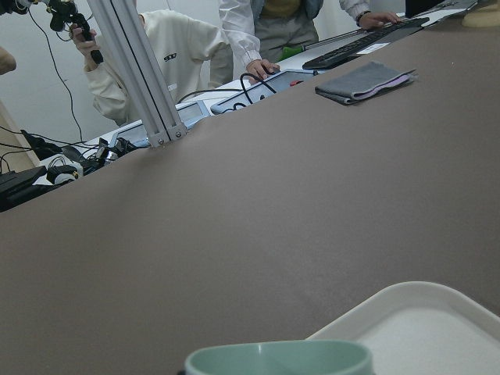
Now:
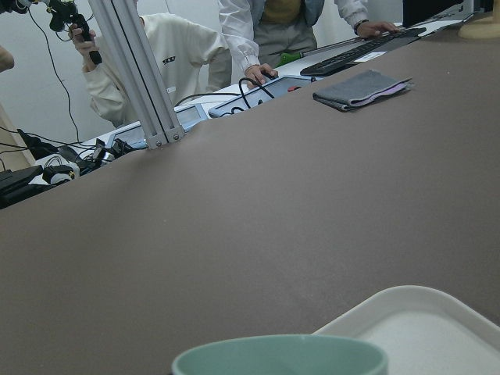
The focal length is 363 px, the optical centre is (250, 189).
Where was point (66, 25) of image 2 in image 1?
[67, 25]
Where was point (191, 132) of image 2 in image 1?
[193, 129]
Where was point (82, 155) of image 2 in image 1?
[85, 155]
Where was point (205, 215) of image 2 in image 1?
[208, 213]
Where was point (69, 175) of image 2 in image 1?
[73, 175]
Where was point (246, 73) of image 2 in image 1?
[247, 68]
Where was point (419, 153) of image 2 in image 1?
[424, 146]
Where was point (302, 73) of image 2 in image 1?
[304, 67]
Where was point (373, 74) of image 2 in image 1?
[376, 66]
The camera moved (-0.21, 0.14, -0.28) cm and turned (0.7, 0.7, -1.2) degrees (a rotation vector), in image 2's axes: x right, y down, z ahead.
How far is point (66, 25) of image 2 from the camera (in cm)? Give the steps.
Same point in image 1: (67, 25)
Lens distortion: small
With the camera's turn undone = (67, 25) rotated by (-0.7, -0.7, 1.2) degrees = (66, 25)
Shift in x = 66 - 66 = 0 px, too small to triangulate
Estimated depth ≈ 112.1 cm
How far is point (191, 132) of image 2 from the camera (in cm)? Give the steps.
Same point in image 1: (193, 129)
Lens distortion: small
With the camera's turn undone = (193, 129) rotated by (-0.7, -0.7, 1.2) degrees = (190, 132)
Shift in x = 190 - 191 = -1 px, too small to triangulate
Estimated depth ≈ 66.7 cm
